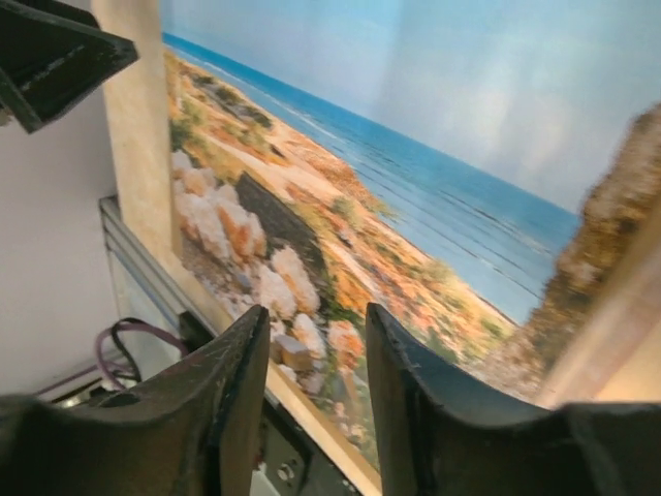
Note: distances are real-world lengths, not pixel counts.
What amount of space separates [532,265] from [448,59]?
81 millimetres

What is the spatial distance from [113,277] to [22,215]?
0.147 m

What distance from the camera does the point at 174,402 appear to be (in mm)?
69

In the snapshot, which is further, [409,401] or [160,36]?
[160,36]

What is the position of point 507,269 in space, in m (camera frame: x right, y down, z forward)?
(0.069, 0.008, 0.173)

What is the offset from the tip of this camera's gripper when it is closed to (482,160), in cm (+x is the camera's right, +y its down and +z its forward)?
(6.1, -5.4, 1.6)

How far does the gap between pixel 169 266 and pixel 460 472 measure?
0.435 meters

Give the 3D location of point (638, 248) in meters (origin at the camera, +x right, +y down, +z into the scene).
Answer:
(0.096, 0.000, 0.138)

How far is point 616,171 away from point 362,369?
0.170m

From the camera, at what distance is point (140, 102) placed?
1.223 feet

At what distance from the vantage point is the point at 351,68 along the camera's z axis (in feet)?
0.637

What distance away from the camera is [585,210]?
146 mm

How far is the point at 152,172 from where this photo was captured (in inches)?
15.79

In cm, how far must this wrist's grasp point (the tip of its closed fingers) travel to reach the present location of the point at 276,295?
16.0

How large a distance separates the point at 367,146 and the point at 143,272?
39.8 cm

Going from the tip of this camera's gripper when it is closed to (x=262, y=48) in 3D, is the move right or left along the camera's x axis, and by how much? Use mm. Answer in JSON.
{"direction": "left", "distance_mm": 31}

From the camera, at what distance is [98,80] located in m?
0.276

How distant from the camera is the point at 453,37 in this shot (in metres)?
0.156

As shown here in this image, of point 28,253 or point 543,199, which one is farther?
point 28,253

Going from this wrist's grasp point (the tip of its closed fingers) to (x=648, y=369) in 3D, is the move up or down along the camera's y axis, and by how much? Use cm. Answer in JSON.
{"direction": "down", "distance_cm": 1.9}

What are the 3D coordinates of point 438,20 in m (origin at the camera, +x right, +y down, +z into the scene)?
(0.038, -0.081, 0.158)

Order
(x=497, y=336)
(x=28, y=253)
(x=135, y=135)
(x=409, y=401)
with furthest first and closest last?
(x=28, y=253)
(x=135, y=135)
(x=497, y=336)
(x=409, y=401)

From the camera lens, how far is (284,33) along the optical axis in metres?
0.217

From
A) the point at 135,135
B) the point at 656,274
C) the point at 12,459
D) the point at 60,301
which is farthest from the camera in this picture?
the point at 60,301

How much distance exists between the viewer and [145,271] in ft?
1.672

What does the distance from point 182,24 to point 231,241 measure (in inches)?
5.74

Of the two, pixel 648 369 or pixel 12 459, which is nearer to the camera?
pixel 12 459
